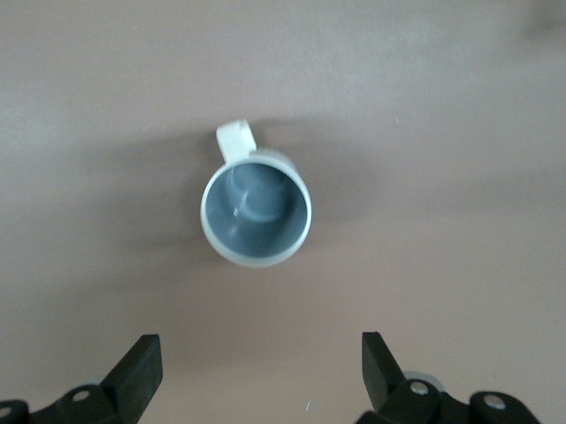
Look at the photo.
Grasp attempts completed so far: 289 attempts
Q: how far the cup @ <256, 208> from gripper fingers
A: The distance separating the cup @ <256, 208> from the fingertips is 204 mm.
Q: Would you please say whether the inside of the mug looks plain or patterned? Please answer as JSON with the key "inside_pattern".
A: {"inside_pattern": "plain"}
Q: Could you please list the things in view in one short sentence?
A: There is a mug on a plain pale surface, with two black gripper fingers at the bottom edge.
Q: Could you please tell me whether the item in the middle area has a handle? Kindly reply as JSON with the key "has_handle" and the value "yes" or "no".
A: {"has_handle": "yes"}
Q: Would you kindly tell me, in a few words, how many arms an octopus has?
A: Eight arms
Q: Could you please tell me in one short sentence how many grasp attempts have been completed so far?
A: So far, 289 grasp attempts have been completed.
